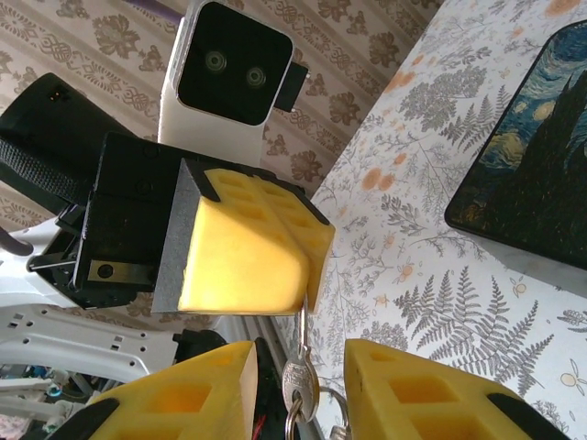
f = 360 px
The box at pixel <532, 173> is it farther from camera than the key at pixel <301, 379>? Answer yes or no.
yes
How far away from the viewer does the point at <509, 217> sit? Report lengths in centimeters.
about 23.0 centimeters
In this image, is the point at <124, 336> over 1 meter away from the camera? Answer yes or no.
no
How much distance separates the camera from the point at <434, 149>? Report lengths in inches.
about 18.2 inches
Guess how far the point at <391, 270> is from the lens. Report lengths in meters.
about 0.421 meters
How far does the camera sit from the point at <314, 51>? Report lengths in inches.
about 27.1 inches
